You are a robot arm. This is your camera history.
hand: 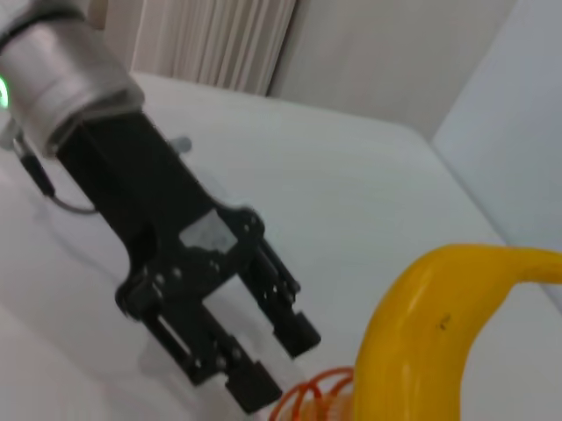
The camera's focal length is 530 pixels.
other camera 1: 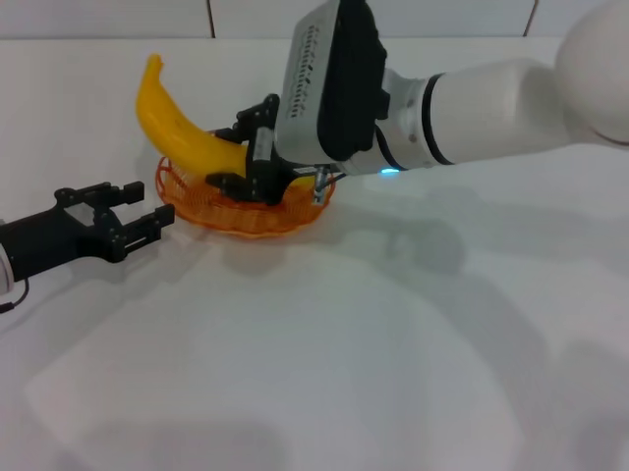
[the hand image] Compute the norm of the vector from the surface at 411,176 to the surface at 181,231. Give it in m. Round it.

0.38

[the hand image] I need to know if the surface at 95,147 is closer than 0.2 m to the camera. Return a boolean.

false

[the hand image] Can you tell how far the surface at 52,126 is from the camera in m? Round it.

0.26

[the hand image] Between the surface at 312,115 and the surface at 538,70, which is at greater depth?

surface at 312,115

